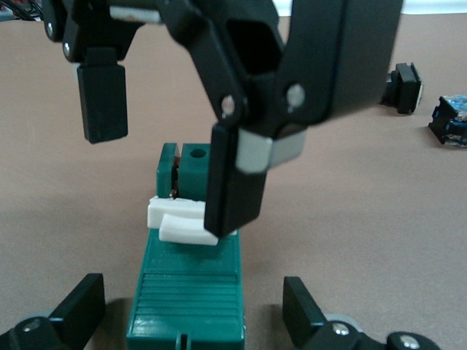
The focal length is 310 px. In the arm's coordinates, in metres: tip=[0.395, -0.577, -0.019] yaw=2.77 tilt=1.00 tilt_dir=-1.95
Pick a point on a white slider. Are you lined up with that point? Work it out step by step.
White slider: pixel (184, 222)
Going straight down, the gripper lands at: (194, 294)
Gap right in the image: about -0.001 m
Gap up in the image: about -0.006 m (as if seen from straight overhead; perspective puts the point's pixel above the landing spot)
Image right, in the arm's axes = (cos(yaw), sin(yaw)) = (cos(2.77), sin(2.77)) = (-0.932, 0.363)
Image up, in the arm's axes = (-sin(yaw), cos(yaw)) = (-0.363, -0.932)
Move = gap right * image right + gap up * image up = -0.001 * (-0.932, 0.363) + (-0.006) * (-0.363, -0.932) = (0.003, 0.005) m
New position = tip + move = (0.395, -0.577) + (0.003, 0.005) = (0.398, -0.572) m
Distance to move = sqrt(0.003^2 + 0.005^2) = 0.006 m
Lined up (within 0.02 m)? 0.006 < 0.02, so yes
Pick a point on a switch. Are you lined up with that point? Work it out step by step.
Switch: pixel (188, 289)
Going straight down, the gripper lands at: (194, 294)
Gap right in the image: about 0.000 m
Gap up in the image: about -0.022 m
Image right, in the arm's axes = (cos(yaw), sin(yaw)) = (cos(2.77), sin(2.77)) = (-0.932, 0.363)
Image up, in the arm's axes = (-sin(yaw), cos(yaw)) = (-0.363, -0.932)
Move = gap right * image right + gap up * image up = 0.000 * (-0.932, 0.363) + (-0.022) * (-0.363, -0.932) = (0.008, 0.021) m
New position = tip + move = (0.395, -0.577) + (0.008, 0.021) = (0.403, -0.556) m
Distance to move = sqrt(0.008^2 + 0.021^2) = 0.022 m
Lined up (within 0.02 m)? 0.022 >= 0.02, so no
